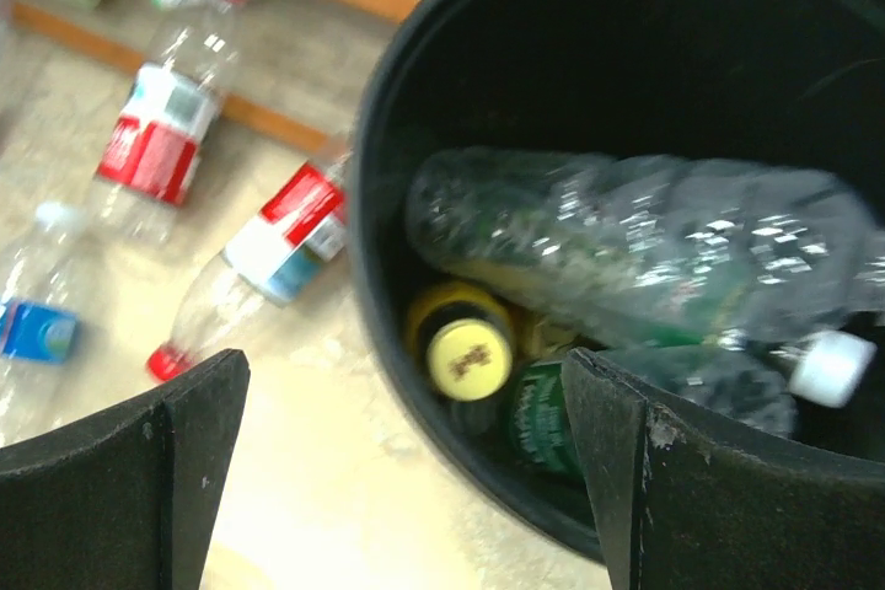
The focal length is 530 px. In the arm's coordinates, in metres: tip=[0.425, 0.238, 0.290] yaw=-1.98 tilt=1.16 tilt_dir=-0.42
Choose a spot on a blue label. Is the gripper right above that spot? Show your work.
Blue label: at (17, 328)
Spot straight below the gripper: (396, 416)
Error right in the image ≈ -0.258 m
Error up in the image ≈ 0.053 m
Image right, in the arm's axes = (cos(yaw), sin(yaw)) = (cos(-1.98), sin(-1.98)) = (-0.398, -0.917)
Image up, in the arm's axes = (-sin(yaw), cos(yaw)) = (0.917, -0.398)
Move = error right * image right + error up * image up = -0.258 * (-0.398, -0.917) + 0.053 * (0.917, -0.398) = (0.151, 0.215) m
Goal = tip + move = (0.425, 0.238) + (0.151, 0.215) = (0.576, 0.453) m
Distance to move = sqrt(0.151^2 + 0.215^2) = 0.263 m
Lined up (within 0.02 m)? 0.263 >= 0.02, so no
